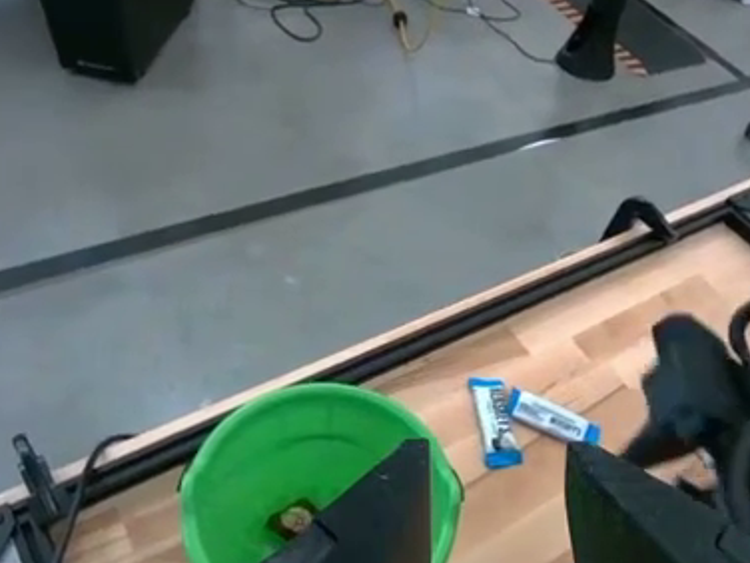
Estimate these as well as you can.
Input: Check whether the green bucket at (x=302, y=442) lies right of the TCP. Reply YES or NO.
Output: NO
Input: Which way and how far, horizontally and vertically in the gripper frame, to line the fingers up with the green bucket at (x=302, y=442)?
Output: left: 113 mm, then down: 164 mm
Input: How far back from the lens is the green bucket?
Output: 471 mm
